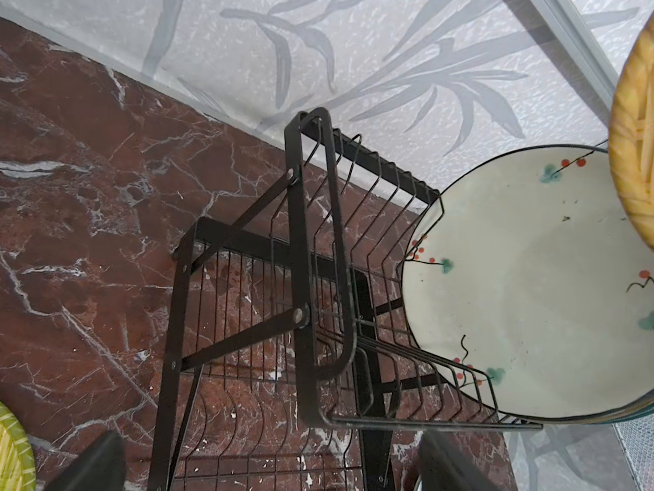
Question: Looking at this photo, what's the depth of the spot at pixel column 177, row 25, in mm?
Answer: 461

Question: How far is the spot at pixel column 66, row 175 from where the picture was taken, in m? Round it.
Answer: 0.36

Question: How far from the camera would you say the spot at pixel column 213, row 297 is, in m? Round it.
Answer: 0.43

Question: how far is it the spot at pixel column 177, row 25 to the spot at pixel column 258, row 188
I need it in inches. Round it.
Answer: 9

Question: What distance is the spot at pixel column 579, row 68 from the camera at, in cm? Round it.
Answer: 59

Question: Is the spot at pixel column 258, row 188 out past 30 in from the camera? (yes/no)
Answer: no

